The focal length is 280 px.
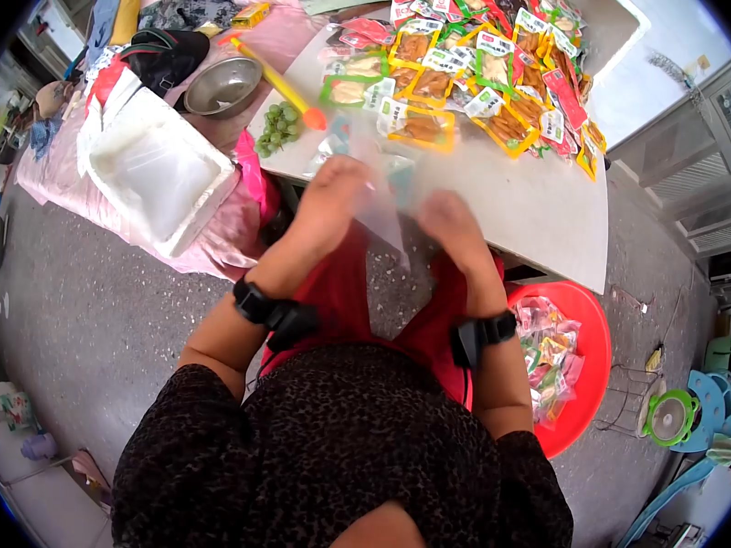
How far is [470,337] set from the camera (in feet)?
1.02

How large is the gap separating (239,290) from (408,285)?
68.3 centimetres

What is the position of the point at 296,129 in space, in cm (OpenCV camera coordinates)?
(-12.1, -25.3, 43.3)

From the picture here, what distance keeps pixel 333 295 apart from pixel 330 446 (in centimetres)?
28.2

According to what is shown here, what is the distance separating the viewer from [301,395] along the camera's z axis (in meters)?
0.23

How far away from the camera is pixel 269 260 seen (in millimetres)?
270

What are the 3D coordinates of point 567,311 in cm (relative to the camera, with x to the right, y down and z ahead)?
(81.0, 15.1, 89.9)

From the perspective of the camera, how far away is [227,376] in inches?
10.62

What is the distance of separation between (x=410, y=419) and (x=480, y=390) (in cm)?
14.6

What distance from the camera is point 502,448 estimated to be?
0.22 m

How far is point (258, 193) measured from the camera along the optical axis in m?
0.46

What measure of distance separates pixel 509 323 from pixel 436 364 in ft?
0.56

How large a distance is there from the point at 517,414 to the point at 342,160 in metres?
0.38

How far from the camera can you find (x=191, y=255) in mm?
472

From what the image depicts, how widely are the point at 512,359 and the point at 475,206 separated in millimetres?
261

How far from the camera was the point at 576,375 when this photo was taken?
815 millimetres

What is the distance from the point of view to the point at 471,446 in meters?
0.21

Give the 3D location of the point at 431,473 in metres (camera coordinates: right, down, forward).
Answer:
(0.054, 0.164, 0.183)
